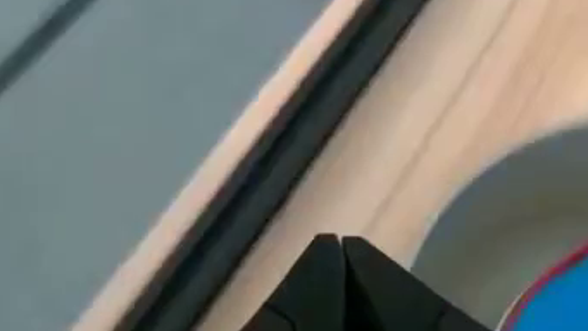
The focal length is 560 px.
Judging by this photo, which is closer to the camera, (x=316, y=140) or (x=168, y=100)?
(x=316, y=140)

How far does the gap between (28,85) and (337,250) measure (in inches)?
57.25

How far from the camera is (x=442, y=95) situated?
0.23m

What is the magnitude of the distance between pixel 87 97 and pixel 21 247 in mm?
382

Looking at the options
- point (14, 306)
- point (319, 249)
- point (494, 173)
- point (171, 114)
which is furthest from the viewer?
point (171, 114)

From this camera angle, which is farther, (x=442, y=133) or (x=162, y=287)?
(x=442, y=133)

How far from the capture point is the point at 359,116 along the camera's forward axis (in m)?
0.23

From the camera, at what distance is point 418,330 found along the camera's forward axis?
69 mm

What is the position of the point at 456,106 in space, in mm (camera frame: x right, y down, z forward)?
(67, -25, 232)

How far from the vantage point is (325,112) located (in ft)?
0.75

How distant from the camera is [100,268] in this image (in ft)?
3.79

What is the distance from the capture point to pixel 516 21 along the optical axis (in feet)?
0.82

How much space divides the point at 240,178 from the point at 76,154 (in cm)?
116.7

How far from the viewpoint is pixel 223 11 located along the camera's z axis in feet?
4.65

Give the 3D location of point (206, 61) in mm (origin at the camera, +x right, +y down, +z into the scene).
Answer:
(-214, -253, 1356)

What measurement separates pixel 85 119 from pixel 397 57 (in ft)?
3.93

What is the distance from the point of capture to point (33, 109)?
1.34 m

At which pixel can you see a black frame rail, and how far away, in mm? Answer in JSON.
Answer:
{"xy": [304, 128], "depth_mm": 226}

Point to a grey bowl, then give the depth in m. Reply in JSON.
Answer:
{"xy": [545, 190], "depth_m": 0.185}
